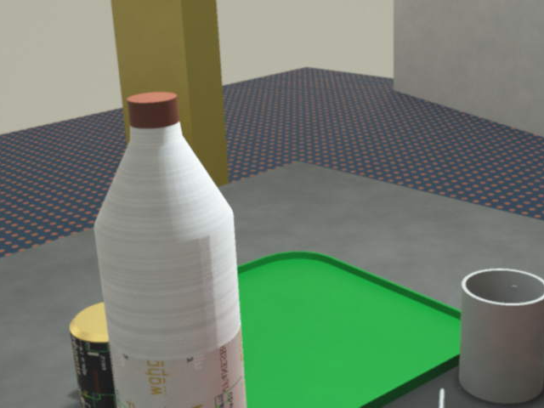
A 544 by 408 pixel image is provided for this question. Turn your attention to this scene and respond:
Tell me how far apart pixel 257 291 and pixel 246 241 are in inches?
6.60

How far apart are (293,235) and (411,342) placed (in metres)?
0.333

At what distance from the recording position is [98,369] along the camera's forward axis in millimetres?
621

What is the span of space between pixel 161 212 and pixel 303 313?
1.417 feet

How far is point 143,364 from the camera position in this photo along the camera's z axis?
0.512 metres

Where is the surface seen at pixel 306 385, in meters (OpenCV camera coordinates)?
(0.032, 0.167, 0.754)

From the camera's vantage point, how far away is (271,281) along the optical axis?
971mm

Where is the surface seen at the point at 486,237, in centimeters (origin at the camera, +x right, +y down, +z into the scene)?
(28.3, 4.4, 107.8)

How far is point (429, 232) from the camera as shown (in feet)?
3.624

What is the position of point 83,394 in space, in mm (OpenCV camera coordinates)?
(-147, 149, 640)

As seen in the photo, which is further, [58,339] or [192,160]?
[58,339]

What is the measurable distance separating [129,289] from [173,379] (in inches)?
2.56

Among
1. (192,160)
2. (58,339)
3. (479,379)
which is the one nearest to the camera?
(192,160)

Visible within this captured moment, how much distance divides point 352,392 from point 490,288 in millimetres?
159

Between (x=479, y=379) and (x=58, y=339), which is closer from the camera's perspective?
(x=479, y=379)

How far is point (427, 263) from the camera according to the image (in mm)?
1010

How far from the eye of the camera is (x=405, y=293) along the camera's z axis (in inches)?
35.98

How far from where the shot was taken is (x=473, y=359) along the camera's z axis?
71.9 cm

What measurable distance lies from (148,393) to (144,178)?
5.46 inches

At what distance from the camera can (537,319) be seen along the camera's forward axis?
2.277ft

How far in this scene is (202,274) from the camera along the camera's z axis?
0.498m

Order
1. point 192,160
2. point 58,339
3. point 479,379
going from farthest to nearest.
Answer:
point 58,339 > point 479,379 > point 192,160
